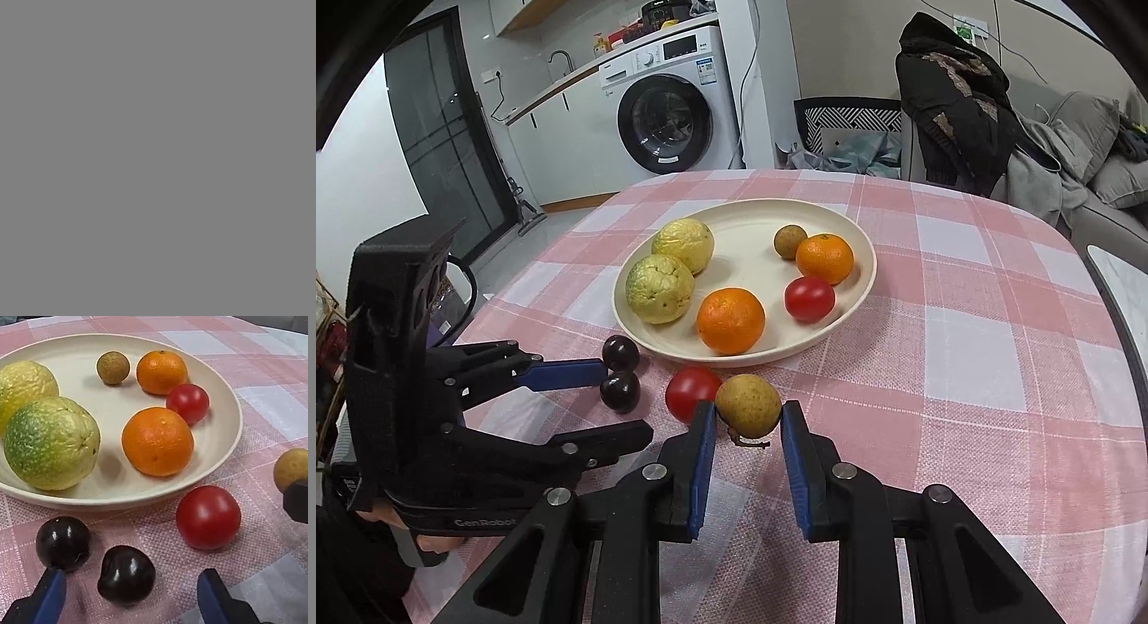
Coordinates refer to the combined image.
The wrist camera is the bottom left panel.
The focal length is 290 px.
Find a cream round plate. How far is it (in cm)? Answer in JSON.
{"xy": [214, 467], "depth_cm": 13.9}
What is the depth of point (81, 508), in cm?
12.5
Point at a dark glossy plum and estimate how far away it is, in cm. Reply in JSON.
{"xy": [126, 574], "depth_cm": 11.1}
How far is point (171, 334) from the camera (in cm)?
32.3
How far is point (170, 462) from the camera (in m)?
0.148
